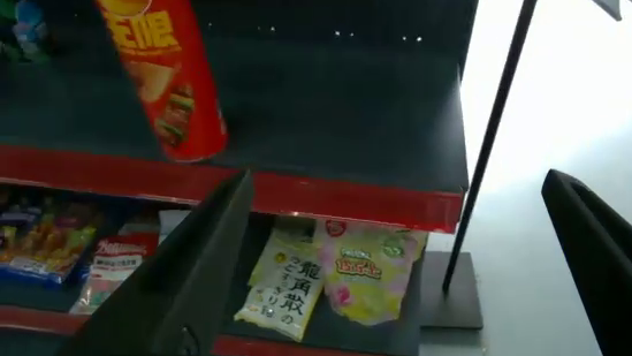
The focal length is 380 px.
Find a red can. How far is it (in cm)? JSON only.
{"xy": [146, 13], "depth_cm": 26.9}
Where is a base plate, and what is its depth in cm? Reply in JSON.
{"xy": [451, 310], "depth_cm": 122.9}
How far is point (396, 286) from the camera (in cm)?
61.5
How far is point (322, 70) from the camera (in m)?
0.50
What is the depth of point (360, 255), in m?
0.60
